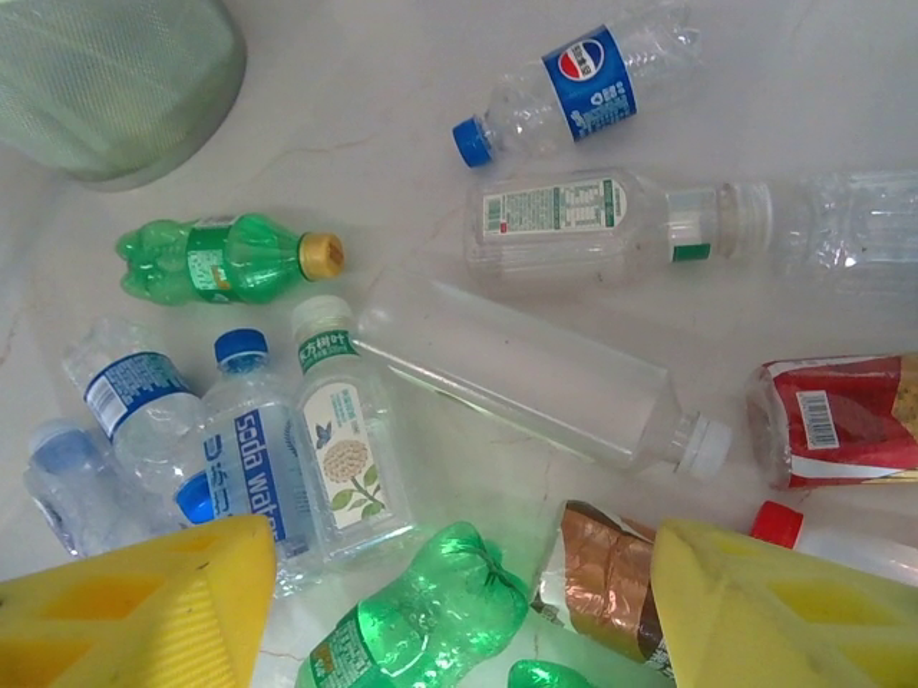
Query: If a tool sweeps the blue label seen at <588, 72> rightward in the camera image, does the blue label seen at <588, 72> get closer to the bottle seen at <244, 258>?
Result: no
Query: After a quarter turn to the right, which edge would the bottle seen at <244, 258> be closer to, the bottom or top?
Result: top
